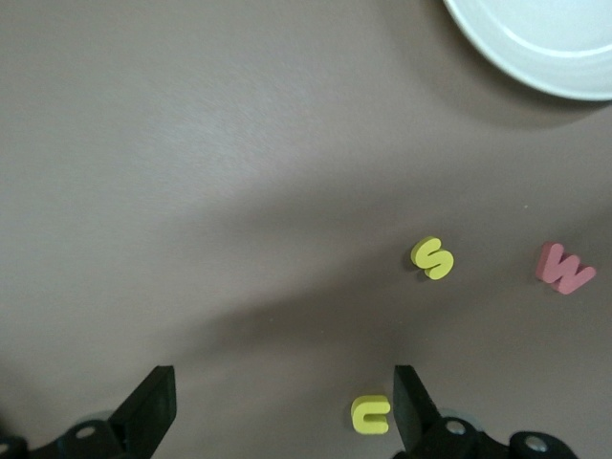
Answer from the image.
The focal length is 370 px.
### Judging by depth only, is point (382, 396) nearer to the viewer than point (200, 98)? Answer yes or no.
no

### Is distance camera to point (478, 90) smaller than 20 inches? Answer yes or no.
yes

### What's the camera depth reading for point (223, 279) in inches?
8.8 inches

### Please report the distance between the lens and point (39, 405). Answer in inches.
9.0 inches

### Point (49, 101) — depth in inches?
7.9 inches

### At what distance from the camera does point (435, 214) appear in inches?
8.8 inches

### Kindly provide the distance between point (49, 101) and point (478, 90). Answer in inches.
9.5 inches

